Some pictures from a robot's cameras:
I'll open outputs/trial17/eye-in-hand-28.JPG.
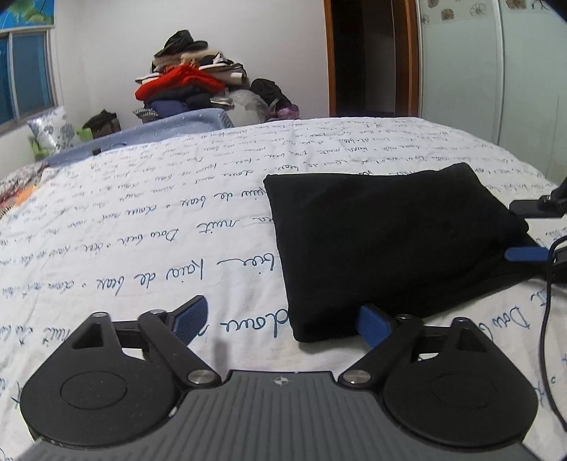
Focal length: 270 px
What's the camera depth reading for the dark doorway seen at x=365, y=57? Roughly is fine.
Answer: Roughly 116 inches.
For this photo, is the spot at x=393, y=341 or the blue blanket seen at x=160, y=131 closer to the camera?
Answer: The spot at x=393, y=341.
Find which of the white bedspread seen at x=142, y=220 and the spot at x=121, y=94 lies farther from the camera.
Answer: The spot at x=121, y=94.
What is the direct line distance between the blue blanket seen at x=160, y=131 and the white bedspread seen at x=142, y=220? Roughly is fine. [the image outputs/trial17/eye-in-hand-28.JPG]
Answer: Roughly 36 inches.
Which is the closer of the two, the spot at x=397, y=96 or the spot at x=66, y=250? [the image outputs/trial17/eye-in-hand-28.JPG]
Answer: The spot at x=66, y=250.
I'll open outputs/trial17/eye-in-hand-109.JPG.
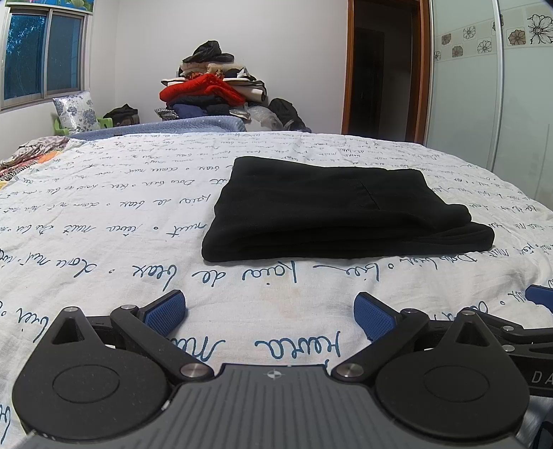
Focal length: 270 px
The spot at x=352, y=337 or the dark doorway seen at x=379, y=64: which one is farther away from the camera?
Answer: The dark doorway seen at x=379, y=64.
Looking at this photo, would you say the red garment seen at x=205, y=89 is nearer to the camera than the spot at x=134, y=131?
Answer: No.
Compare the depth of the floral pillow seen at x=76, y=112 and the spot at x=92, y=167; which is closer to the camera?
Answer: The spot at x=92, y=167.
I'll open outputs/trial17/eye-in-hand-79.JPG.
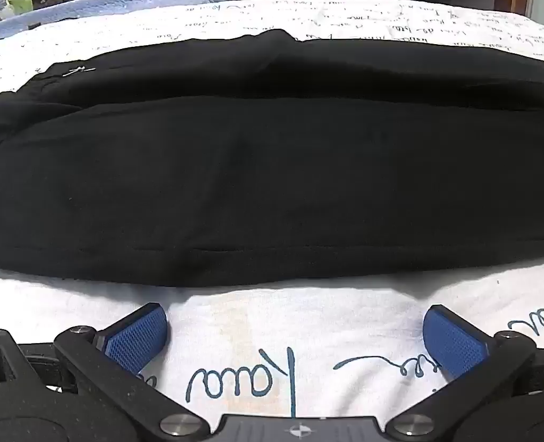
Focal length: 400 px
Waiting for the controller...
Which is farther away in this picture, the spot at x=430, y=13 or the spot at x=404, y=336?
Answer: The spot at x=430, y=13.
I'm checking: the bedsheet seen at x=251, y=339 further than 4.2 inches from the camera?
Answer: Yes.
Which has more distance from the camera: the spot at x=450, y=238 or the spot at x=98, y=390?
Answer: The spot at x=450, y=238.
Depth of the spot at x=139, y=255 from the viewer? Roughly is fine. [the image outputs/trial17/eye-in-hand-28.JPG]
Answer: Roughly 9 inches.
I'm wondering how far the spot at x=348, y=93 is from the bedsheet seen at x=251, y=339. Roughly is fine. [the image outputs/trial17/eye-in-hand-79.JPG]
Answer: Roughly 8 inches.
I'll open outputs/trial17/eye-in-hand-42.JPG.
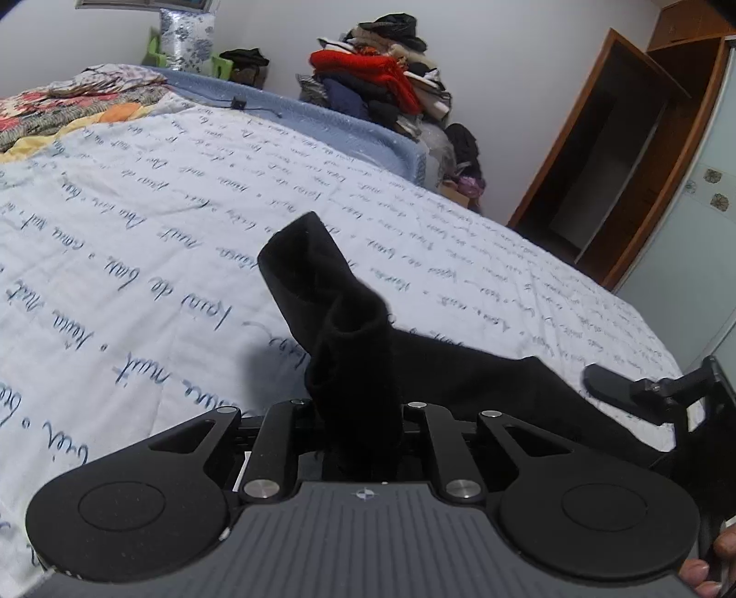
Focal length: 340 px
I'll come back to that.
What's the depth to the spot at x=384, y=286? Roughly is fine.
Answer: Roughly 13 inches.
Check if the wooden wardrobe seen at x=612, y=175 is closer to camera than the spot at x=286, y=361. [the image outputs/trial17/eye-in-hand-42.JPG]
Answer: No.
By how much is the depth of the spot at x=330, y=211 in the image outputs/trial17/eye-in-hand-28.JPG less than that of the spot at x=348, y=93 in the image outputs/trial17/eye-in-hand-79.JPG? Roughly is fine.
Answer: 2 inches.
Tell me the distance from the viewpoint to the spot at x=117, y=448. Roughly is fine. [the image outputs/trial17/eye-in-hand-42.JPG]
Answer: Roughly 5 inches.
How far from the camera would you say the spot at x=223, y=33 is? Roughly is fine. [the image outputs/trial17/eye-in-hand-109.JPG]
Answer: Roughly 82 inches.
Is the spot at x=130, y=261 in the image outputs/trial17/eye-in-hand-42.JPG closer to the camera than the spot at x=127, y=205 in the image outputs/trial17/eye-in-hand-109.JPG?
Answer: Yes.
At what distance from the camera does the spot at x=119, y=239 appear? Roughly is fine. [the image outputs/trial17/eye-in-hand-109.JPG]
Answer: Roughly 8 inches.
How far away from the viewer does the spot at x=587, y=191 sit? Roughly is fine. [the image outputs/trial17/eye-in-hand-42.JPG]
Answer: Roughly 108 inches.
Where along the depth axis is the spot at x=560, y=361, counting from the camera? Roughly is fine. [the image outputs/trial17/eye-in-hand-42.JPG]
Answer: Roughly 14 inches.
